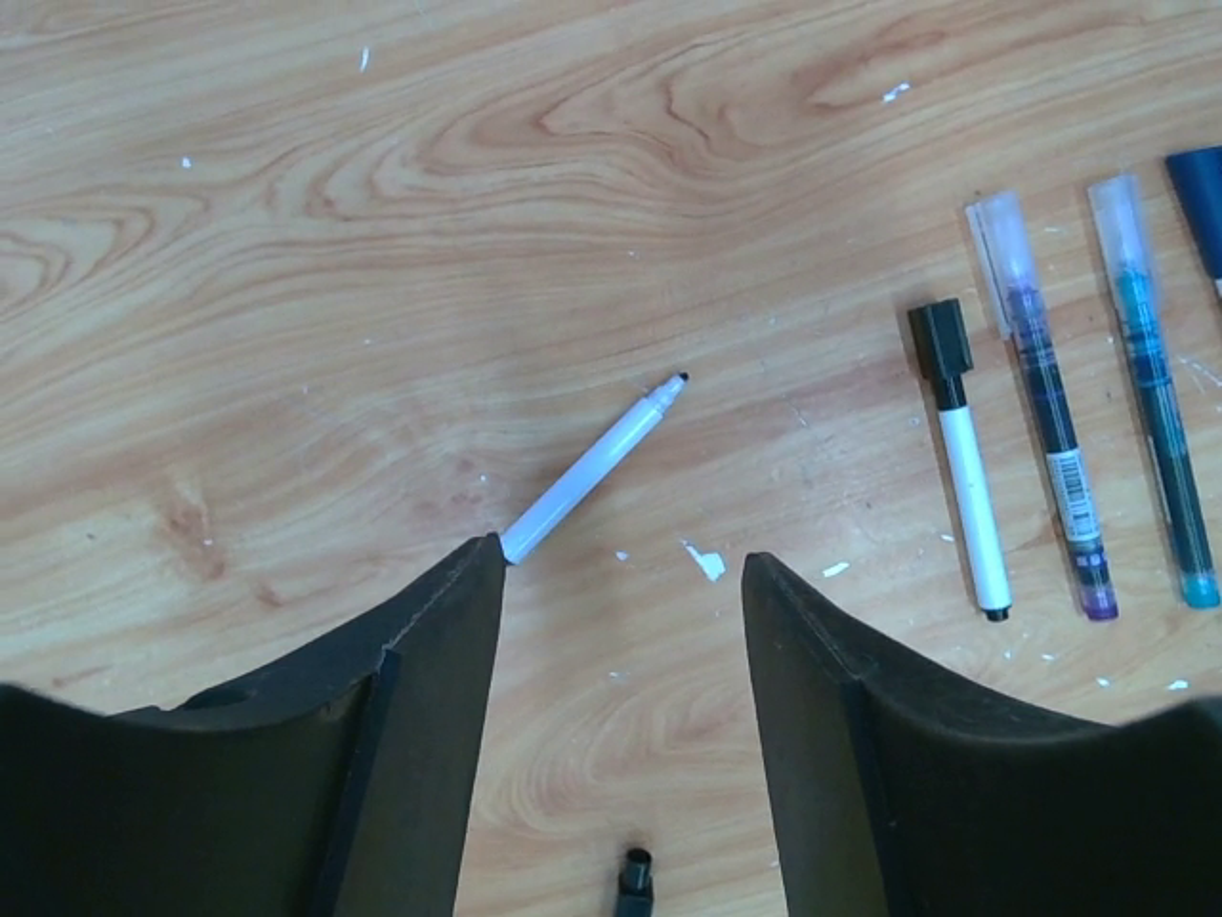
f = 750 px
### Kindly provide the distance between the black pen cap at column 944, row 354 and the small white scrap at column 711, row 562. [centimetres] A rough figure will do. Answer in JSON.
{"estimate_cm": 10}

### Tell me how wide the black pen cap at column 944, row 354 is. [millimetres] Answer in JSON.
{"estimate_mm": 14}

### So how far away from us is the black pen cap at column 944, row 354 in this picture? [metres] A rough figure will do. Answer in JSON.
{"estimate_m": 0.23}

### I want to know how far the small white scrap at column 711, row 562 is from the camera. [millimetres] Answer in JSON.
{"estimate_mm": 244}

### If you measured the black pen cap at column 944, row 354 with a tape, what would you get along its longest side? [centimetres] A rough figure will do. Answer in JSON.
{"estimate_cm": 3}

